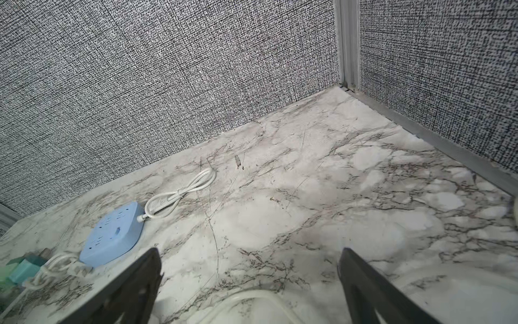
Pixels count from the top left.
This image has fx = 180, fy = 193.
gripper tip distance to the blue socket block at (114, 235) (cm) = 34.7
